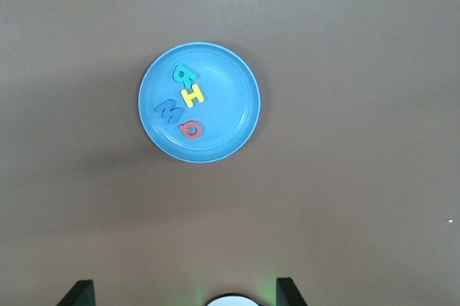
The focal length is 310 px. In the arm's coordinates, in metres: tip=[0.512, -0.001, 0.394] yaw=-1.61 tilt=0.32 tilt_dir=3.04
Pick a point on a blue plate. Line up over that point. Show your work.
Blue plate: at (198, 100)
Spot straight below the gripper: (202, 106)
Error right in the image: about -0.005 m
Error up in the image: about 0.010 m
Image right, in the arm's axes = (cos(yaw), sin(yaw)) = (cos(-1.61), sin(-1.61)) = (-0.039, -0.999)
Image up, in the arm's axes = (-sin(yaw), cos(yaw)) = (0.999, -0.039)
Move = error right * image right + error up * image up = -0.005 * (-0.039, -0.999) + 0.010 * (0.999, -0.039) = (0.010, 0.005) m
Target = tip + move = (0.512, -0.001) + (0.010, 0.005) = (0.522, 0.004) m
Distance to move = sqrt(0.010^2 + 0.005^2) = 0.011 m
Lined up already (within 0.02 m)? 0.011 < 0.02, so yes
